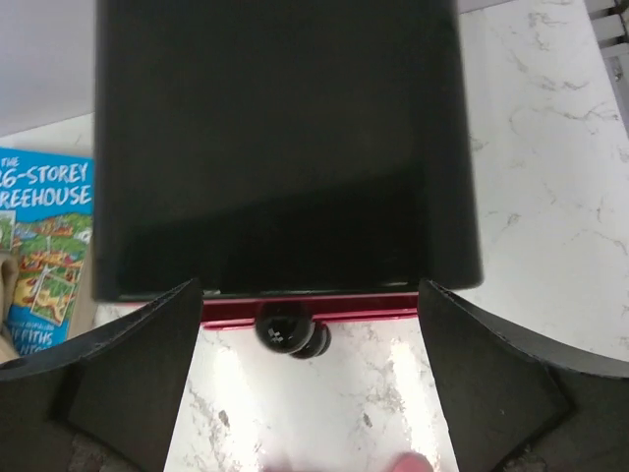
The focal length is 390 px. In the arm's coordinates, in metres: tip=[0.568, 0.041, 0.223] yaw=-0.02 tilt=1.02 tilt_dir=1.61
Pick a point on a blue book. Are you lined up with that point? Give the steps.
Blue book: pixel (46, 189)
Where the gripper would land, going straight down: (314, 291)
Gap right in the image: about -0.269 m
Gap up in the image: about 0.099 m
Image right, in the arm's axes = (cos(yaw), sin(yaw)) = (cos(-0.02), sin(-0.02)) = (1.000, -0.020)
Image up, in the arm's axes = (-sin(yaw), cos(yaw)) = (0.020, 1.000)
Move = gap right * image right + gap up * image up = -0.269 * (1.000, -0.020) + 0.099 * (0.020, 1.000) = (-0.267, 0.104) m
New position = tip + move = (0.568, 0.041) + (-0.267, 0.104) = (0.301, 0.145) m
Length of the move = sqrt((-0.267)^2 + 0.104^2) = 0.287 m
Lined up (within 0.02 m)? 0.287 >= 0.02, so no
